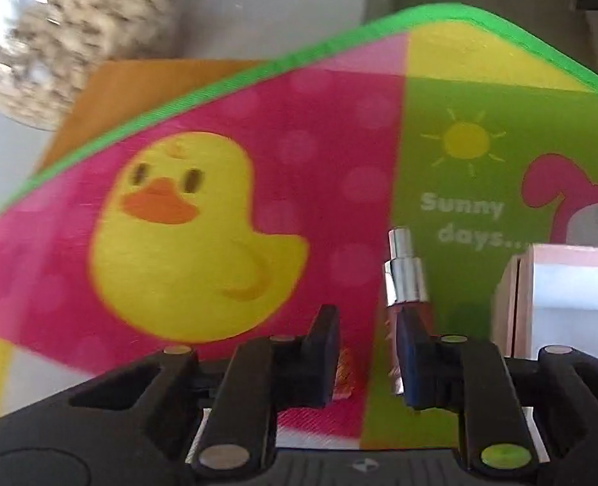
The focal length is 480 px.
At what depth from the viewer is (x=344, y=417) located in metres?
0.195

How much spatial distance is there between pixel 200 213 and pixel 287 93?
88 mm

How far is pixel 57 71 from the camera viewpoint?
38.1 cm

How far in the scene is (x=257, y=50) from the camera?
48.7cm

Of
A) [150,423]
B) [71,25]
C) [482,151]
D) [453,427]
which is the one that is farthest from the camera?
[71,25]

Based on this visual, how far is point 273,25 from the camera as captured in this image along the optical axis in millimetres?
501

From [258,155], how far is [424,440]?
0.554ft

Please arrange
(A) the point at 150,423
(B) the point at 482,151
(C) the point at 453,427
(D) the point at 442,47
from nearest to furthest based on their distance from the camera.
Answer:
1. (A) the point at 150,423
2. (C) the point at 453,427
3. (B) the point at 482,151
4. (D) the point at 442,47

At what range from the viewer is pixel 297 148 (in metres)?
0.257

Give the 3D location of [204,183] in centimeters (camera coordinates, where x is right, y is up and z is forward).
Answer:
(-5.2, 3.2, 25.8)

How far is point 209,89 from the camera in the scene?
0.932 ft

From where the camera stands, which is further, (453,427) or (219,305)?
(219,305)

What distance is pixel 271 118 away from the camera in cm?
26.7

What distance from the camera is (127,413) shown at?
69mm

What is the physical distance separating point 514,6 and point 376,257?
3.386 feet

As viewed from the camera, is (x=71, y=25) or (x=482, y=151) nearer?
(x=482, y=151)

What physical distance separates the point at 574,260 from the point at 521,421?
0.316 feet

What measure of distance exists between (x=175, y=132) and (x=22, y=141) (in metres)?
0.343

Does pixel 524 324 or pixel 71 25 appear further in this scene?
pixel 71 25

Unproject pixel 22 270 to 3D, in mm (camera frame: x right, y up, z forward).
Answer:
(-169, -20, 256)

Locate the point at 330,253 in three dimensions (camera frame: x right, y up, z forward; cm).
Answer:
(1.5, -0.5, 22.9)

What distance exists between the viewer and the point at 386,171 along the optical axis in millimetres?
241
